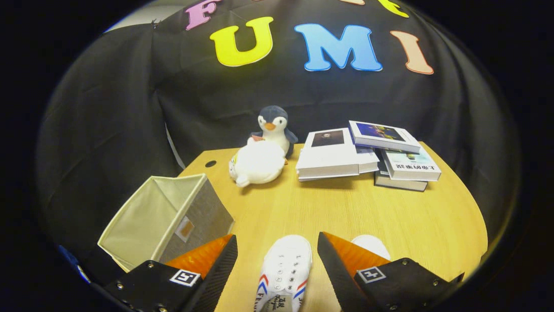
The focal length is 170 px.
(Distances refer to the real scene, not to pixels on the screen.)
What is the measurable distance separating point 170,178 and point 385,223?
0.49 metres

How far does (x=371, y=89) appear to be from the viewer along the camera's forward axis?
0.57 metres

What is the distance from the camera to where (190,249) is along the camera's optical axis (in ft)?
0.66

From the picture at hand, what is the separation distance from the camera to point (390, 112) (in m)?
0.59

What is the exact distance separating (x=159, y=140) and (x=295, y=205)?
940mm

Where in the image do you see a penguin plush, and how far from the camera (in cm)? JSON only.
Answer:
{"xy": [273, 126], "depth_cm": 53.3}

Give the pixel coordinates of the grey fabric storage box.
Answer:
[168,221]

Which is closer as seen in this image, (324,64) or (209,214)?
(209,214)

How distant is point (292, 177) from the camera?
0.49 metres

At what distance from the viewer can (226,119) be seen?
80.7 centimetres

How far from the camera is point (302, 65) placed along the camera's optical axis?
0.60 metres

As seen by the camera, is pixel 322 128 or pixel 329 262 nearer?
pixel 329 262

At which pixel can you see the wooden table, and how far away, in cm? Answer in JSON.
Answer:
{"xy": [402, 221], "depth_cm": 26.2}

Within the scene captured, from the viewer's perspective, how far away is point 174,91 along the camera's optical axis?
0.76m

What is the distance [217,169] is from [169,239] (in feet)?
1.57

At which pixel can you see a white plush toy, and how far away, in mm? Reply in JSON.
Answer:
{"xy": [257, 163], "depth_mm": 461}

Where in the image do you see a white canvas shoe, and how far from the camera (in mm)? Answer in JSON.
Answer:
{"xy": [283, 281], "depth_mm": 172}

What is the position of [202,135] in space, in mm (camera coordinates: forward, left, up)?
(875, 425, 145)

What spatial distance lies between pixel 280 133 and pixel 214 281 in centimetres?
52.1

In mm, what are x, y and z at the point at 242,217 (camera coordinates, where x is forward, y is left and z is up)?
(383, 86, -175)

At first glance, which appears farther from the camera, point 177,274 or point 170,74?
point 170,74

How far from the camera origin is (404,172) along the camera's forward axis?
0.33 m
